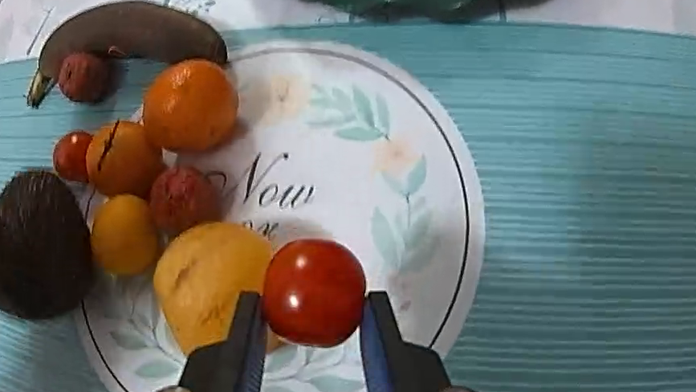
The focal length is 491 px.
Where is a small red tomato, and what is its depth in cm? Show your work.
Position in the image: (314, 292)
Edges: (305, 346), (322, 239)
Size in pixels = sqrt((322 - 305)**2 + (346 - 239)**2) = 108 px
Real size ~ 2.6 cm
Depth = focal length * real size / size in pixels = 491 * 2.6 / 108 = 11.8 cm
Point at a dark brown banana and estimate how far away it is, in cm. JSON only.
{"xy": [133, 38], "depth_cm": 25.6}
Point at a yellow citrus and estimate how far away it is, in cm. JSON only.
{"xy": [210, 283], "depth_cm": 15.5}
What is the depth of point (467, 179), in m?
0.199
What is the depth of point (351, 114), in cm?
22.7
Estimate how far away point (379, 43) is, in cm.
24.0
